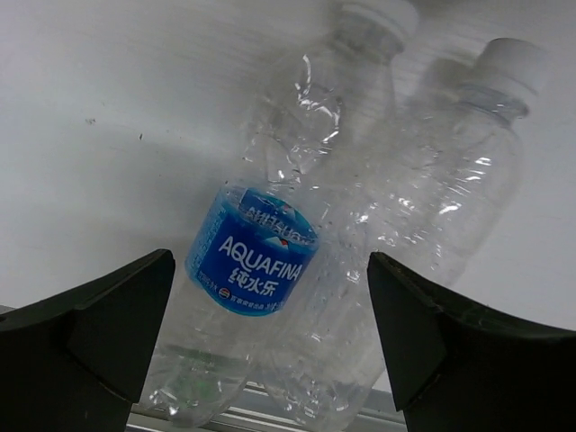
**Question:** How far is pixel 256,207 from me, looking through this camera?
**Answer:** 0.161 meters

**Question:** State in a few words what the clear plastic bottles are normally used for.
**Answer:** Holding drinking water

**Question:** For this image, determine the depth of pixel 486,66.
**Answer:** 0.151 meters

**Question:** depth from camera for the blue label at 257,256
**Answer:** 0.152 meters

**Question:** Camera distance of pixel 322,318?
**Answer:** 0.223 meters

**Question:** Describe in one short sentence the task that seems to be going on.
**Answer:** The gripper seems to be reaching to pick up a plastic bottle.

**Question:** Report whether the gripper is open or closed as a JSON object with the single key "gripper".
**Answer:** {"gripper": "open"}

